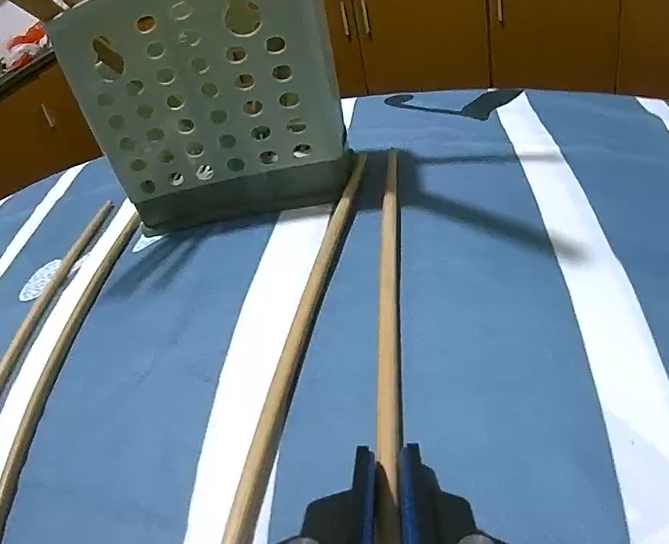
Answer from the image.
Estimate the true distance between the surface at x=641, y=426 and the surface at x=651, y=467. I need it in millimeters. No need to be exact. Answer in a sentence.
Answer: The estimated distance from the surface at x=651, y=467 to the surface at x=641, y=426 is 15 mm.
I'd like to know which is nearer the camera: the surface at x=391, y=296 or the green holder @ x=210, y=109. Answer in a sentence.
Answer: Between the surface at x=391, y=296 and the green holder @ x=210, y=109, the one closer to the camera is the surface at x=391, y=296.
